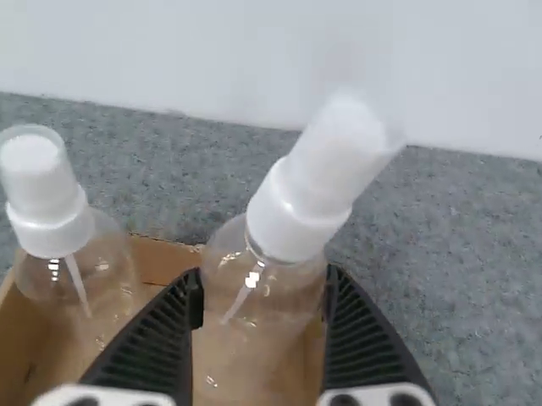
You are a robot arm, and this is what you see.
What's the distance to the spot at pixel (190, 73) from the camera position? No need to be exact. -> 32 cm.
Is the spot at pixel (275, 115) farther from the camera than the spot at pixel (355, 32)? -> Yes.
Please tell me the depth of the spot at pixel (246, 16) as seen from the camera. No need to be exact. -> 29 cm.
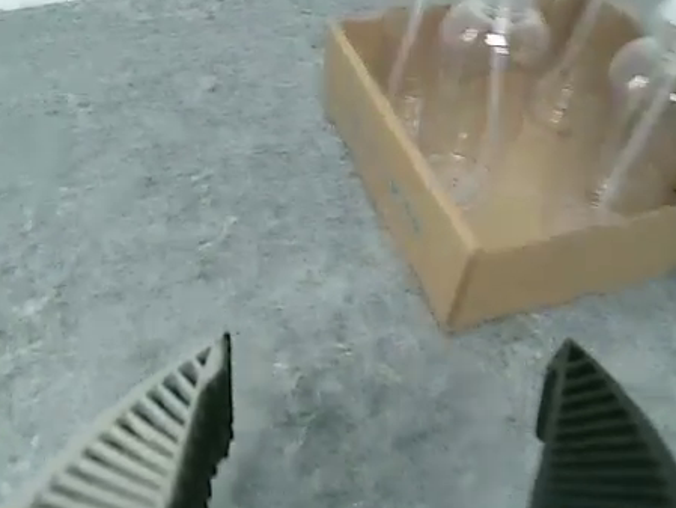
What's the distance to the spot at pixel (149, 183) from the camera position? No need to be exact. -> 28 cm.
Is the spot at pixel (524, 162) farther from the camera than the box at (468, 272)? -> Yes.
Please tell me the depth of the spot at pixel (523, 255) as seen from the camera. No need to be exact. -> 23 cm.
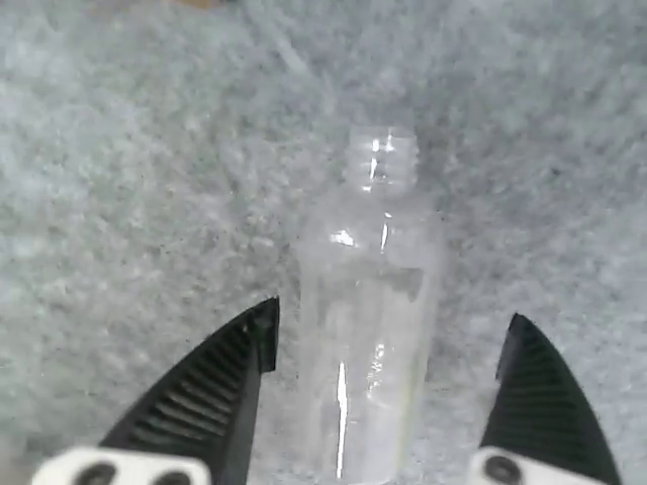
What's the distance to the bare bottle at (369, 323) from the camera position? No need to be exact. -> 17 cm.
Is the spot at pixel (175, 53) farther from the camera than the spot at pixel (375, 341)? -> No.
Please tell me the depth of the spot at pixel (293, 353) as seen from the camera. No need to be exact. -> 18 cm.
